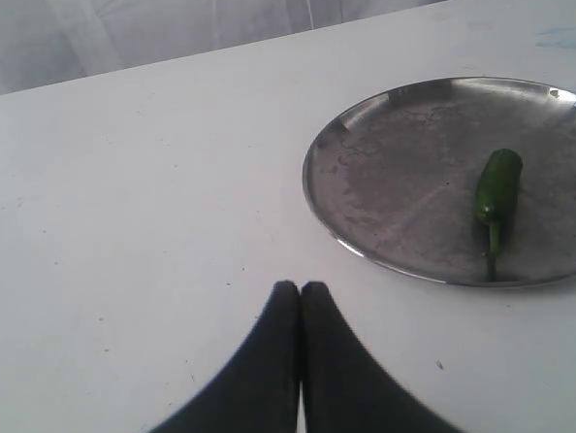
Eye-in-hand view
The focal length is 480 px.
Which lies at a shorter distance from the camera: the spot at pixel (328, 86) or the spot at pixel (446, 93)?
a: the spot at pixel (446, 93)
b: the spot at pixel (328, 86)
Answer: a: the spot at pixel (446, 93)
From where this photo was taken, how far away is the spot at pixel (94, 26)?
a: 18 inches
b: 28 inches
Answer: b: 28 inches
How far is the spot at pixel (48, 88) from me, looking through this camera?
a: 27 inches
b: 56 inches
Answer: a: 27 inches
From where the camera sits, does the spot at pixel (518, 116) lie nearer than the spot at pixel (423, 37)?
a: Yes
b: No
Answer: a: Yes
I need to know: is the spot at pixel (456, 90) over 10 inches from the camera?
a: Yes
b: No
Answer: a: Yes
